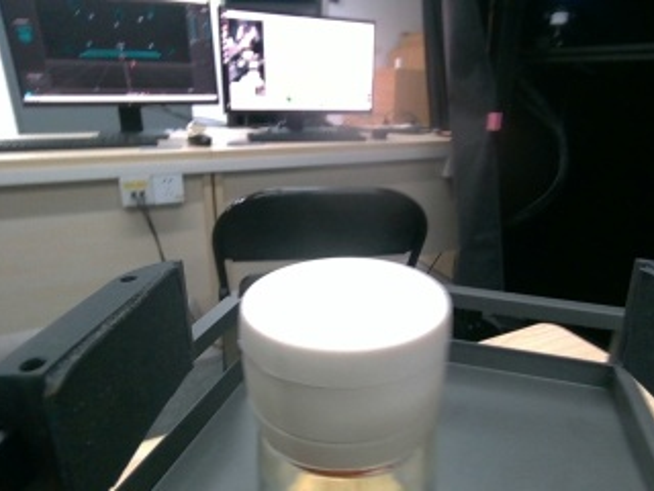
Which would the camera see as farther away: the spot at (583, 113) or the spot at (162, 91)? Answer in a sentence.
The more distant is the spot at (162, 91).
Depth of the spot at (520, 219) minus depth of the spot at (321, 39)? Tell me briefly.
-0.22 metres, approximately.
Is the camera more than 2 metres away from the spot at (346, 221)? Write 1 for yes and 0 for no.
0
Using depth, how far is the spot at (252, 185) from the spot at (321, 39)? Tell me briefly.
Estimated: 0.65 metres.
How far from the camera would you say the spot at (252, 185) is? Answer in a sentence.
It's 1.51 metres away.
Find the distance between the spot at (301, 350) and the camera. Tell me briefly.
Roughly 0.11 metres from the viewpoint.
